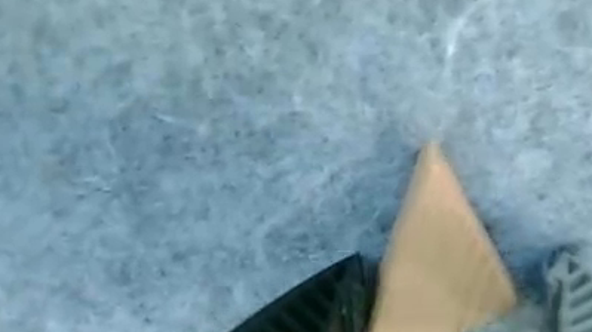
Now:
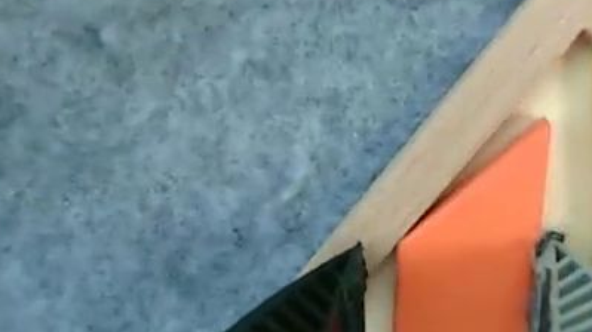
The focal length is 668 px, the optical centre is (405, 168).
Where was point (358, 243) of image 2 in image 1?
moved
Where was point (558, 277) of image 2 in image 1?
on the gripper
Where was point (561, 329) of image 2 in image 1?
on the gripper
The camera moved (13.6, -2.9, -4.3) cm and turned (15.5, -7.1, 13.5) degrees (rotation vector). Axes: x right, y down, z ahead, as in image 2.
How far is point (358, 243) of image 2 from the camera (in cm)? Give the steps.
In image 1: it moved, so can't triangulate
Estimated depth ≈ 12.1 cm
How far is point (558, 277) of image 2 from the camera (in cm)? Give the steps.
In image 1: it moves with the camera, so can't triangulate
Estimated depth ≈ 10.9 cm
